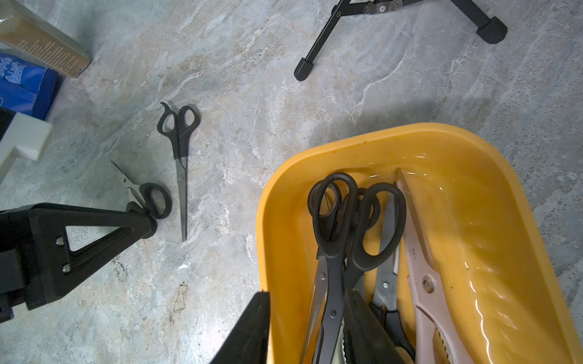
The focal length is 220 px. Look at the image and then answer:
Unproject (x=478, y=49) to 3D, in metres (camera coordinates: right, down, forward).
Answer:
(0.178, -0.118, 0.194)

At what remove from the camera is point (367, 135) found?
145 mm

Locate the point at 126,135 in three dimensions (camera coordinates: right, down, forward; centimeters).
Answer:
(-21.9, -5.9, 29.7)

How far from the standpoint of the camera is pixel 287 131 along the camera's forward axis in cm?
23.5

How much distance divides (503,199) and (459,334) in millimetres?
103

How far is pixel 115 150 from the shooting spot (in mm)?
298

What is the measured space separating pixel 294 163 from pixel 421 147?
0.092 metres

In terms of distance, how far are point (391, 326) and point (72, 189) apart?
0.410 metres

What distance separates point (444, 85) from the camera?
19.8 cm

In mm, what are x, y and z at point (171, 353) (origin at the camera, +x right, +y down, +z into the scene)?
(-123, 165, 230)

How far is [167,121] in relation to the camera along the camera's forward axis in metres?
0.283

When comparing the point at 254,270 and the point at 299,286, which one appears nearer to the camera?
the point at 299,286

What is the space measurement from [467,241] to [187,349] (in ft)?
0.906

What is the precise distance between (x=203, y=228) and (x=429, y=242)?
22.3 centimetres

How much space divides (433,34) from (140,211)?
0.370 m

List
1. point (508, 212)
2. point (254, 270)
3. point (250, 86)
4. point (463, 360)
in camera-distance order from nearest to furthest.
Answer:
point (508, 212)
point (463, 360)
point (254, 270)
point (250, 86)

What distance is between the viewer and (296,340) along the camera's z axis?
158mm

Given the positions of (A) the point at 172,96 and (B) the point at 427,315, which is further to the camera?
(A) the point at 172,96

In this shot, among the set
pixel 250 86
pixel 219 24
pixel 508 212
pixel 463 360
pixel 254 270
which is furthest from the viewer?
pixel 219 24

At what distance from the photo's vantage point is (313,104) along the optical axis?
232mm

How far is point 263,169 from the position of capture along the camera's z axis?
236 millimetres

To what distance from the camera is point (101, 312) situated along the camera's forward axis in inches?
10.31

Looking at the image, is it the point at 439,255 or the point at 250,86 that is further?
the point at 250,86
